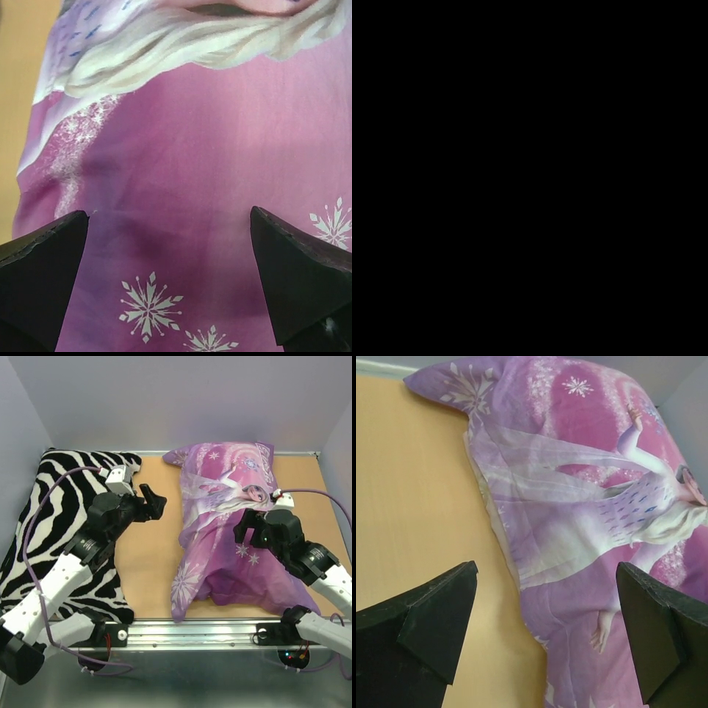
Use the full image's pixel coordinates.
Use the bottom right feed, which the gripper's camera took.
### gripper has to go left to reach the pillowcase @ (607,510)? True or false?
false

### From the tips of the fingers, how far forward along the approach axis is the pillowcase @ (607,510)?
6.1 in

